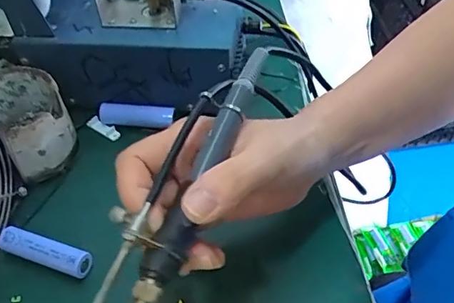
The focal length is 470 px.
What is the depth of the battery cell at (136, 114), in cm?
40.4
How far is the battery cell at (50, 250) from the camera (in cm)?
32.7
